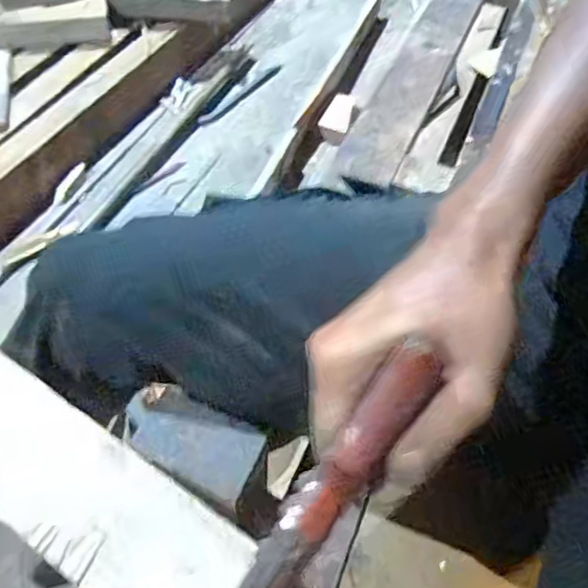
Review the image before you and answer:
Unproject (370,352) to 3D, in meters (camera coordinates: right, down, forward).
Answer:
(0.033, 0.025, 0.261)

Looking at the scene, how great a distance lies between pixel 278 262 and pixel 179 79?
114.1cm

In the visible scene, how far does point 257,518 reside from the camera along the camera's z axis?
419 mm

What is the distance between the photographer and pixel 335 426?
267 mm

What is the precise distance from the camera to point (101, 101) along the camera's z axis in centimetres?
127.6

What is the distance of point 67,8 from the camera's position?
4.233 ft

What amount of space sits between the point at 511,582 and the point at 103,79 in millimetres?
1259

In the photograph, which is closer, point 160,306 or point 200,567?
point 200,567

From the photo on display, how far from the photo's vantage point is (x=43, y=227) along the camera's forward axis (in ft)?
3.840

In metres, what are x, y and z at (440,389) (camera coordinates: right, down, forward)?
(0.061, 0.039, 0.255)

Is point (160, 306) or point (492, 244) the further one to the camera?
point (160, 306)

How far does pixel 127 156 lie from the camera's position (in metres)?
1.298

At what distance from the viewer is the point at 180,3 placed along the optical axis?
54.69 inches

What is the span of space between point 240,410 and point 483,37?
130.3cm

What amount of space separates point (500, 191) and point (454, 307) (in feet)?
0.210

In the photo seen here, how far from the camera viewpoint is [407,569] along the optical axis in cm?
42.3

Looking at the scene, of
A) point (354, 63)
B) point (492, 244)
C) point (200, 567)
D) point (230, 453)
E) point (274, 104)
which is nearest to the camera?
point (492, 244)

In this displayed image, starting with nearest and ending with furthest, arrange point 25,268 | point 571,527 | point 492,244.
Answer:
point 492,244 → point 571,527 → point 25,268

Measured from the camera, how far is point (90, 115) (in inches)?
49.78

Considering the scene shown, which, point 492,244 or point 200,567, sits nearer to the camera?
point 492,244

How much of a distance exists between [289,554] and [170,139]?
122.4 cm

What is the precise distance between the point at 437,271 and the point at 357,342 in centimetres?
5.2

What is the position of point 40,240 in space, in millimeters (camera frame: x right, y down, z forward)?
(-504, -108, 1158)
